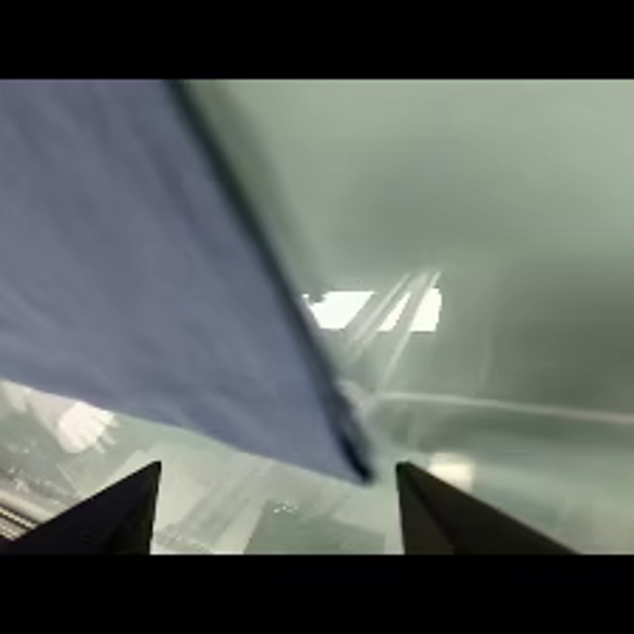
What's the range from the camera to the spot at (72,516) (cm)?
14.9 centimeters.
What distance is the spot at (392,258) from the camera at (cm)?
14.8 centimeters.
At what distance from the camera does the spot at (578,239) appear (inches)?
4.8 inches.
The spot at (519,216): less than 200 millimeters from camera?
Yep.
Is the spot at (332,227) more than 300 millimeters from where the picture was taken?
Nope.
